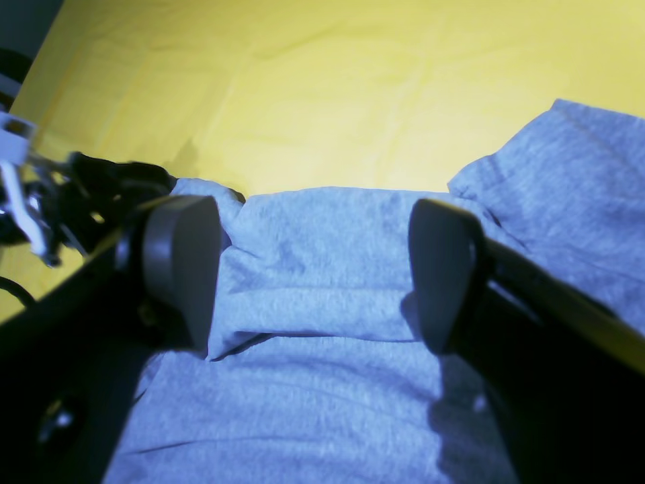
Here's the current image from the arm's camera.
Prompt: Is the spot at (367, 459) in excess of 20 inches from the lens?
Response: No

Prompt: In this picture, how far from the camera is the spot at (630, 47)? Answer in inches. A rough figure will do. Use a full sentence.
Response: The spot at (630, 47) lies at roughly 9 inches from the camera.

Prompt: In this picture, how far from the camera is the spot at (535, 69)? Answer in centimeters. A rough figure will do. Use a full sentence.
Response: The range from the camera to the spot at (535, 69) is 26 centimeters.

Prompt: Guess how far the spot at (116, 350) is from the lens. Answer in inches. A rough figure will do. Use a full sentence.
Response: Measured from the camera, the spot at (116, 350) is 3 inches away.

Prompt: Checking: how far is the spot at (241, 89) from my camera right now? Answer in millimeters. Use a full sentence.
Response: The camera is separated from the spot at (241, 89) by 397 millimeters.

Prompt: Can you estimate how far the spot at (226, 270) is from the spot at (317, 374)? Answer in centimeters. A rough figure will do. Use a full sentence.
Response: In the real scene, the spot at (317, 374) and the spot at (226, 270) are separated by 12 centimeters, point to point.

